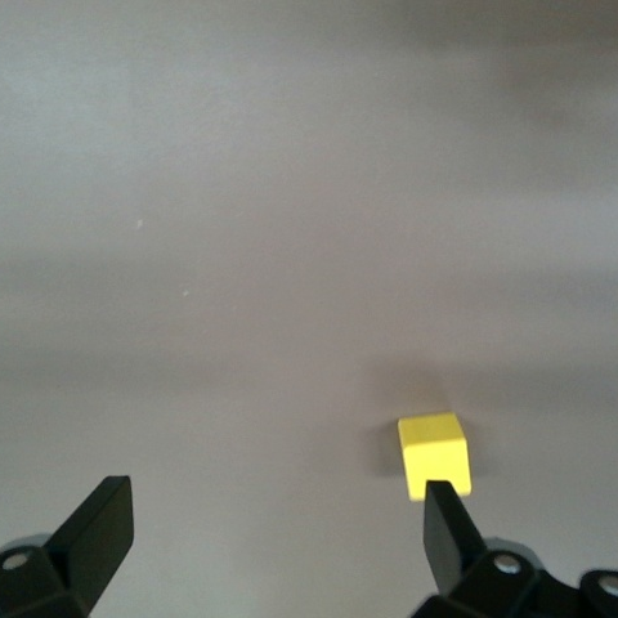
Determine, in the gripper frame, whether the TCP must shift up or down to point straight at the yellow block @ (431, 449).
Shift down.
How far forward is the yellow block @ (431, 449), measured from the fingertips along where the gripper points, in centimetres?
The yellow block @ (431, 449): 21.8 centimetres.
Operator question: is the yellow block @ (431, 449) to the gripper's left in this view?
nope
